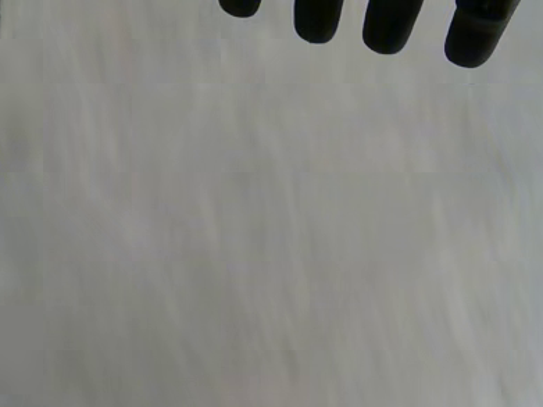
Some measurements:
<question>If I'm looking through this camera, how far away is the surface at <260, 121>?
A: 44.3 cm
B: 95.2 cm
C: 65.0 cm</question>
<answer>C</answer>
<question>The surface at <439, 379> is further than the surface at <78, 267> by how much?
A: 61.6 cm
B: 40.9 cm
C: 27.2 cm
D: 92.6 cm</question>
<answer>C</answer>
<question>Is the surface at <196, 36> less than 80 cm away from where the picture was taken?
A: Yes
B: No</question>
<answer>A</answer>
